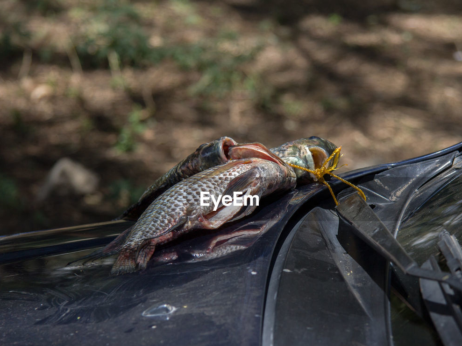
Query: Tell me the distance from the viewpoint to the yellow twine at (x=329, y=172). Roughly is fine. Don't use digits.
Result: Seventy-seven centimetres.
